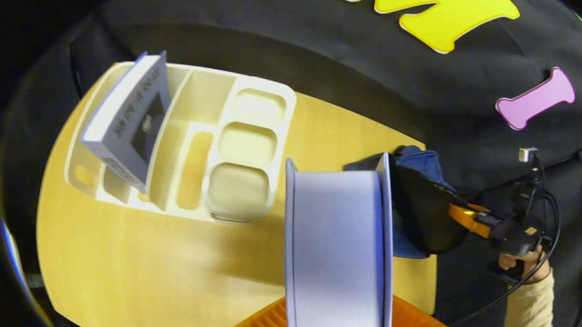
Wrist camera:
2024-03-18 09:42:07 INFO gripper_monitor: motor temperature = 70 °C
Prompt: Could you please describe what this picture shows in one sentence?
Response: A wide-angle view of a light wooden table with a cream divided organizer holding an upright book, another book-like object held in the foreground, and a dark blue cloth item near a person's hand holding a device on the right.

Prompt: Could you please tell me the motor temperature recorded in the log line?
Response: 70 °C

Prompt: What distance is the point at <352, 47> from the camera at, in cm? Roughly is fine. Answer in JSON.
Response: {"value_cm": 40}

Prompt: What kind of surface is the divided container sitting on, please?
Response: A light wooden tabletop

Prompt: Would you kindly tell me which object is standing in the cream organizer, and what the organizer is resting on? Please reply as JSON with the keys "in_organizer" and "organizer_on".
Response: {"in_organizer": "book", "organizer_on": "wooden table"}

